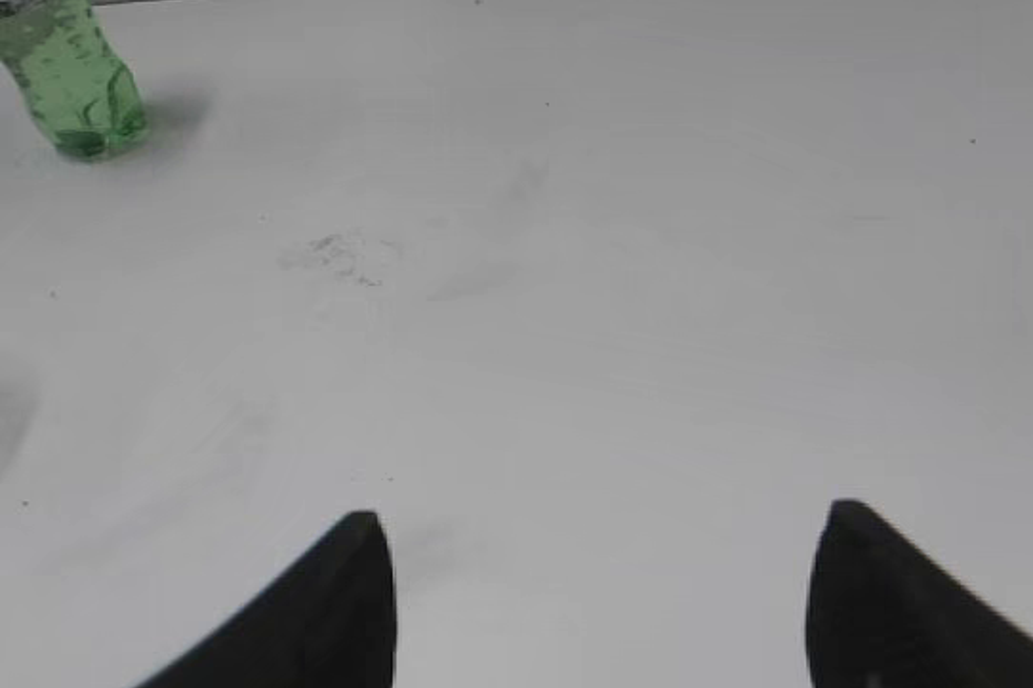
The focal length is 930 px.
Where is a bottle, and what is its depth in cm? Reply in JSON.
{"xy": [82, 100], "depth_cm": 52.9}
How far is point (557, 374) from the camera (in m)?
0.43
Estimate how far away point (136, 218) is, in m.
0.52
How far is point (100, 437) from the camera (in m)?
0.42
